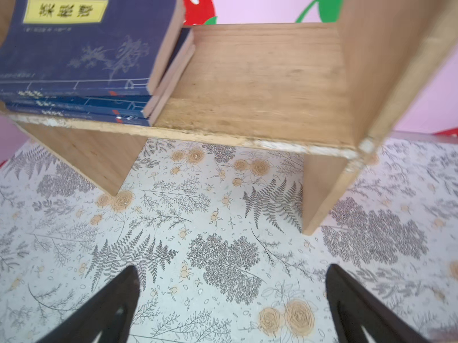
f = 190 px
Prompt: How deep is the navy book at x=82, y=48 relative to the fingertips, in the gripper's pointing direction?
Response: Approx. 0.156 meters

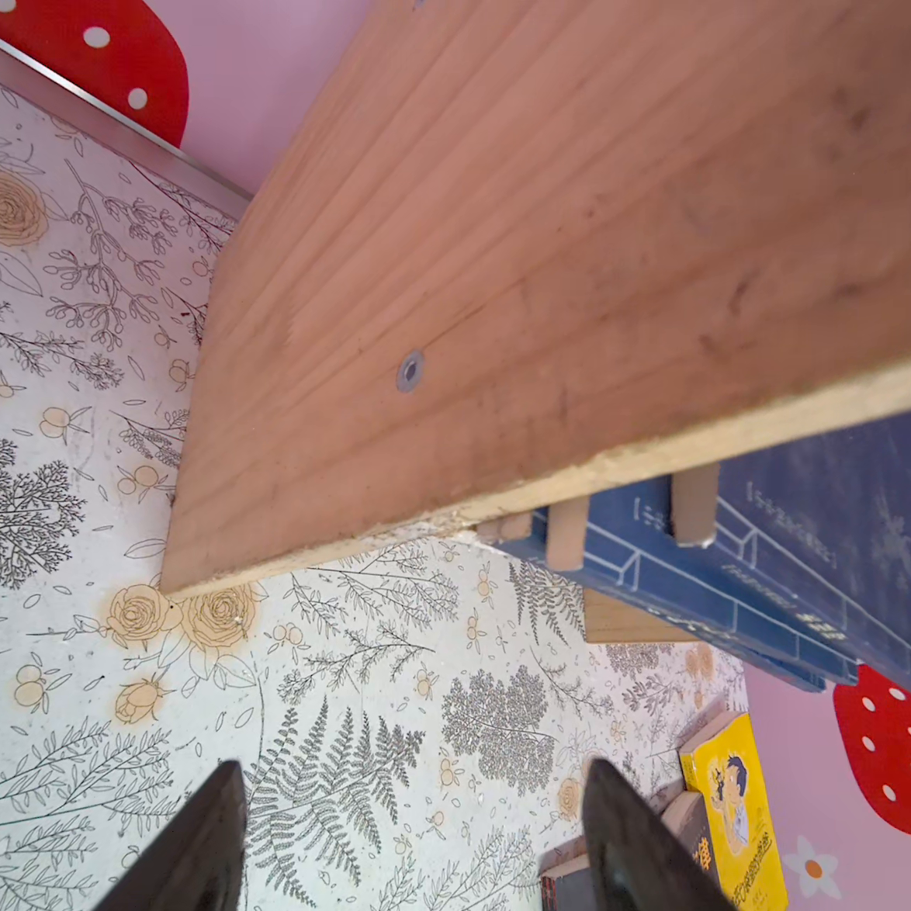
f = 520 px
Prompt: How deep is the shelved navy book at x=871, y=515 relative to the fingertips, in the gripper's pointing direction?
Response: Approx. 0.069 meters

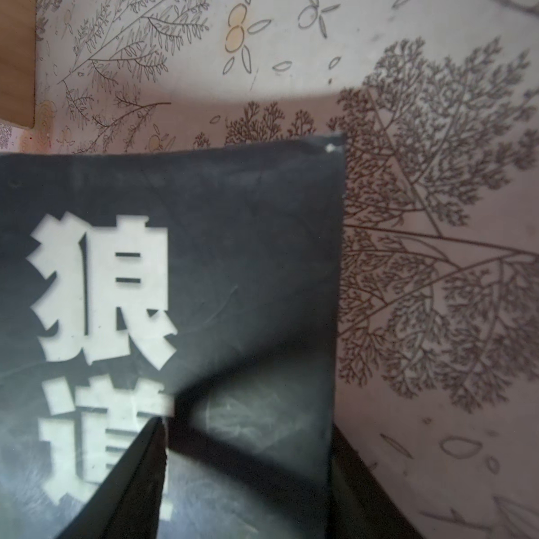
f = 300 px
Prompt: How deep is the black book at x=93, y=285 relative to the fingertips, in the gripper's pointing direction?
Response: Approx. 0.016 meters

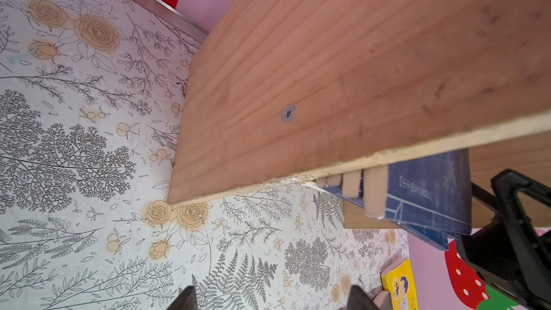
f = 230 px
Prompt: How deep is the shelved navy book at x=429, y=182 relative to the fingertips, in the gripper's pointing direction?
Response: Approx. 0.051 meters

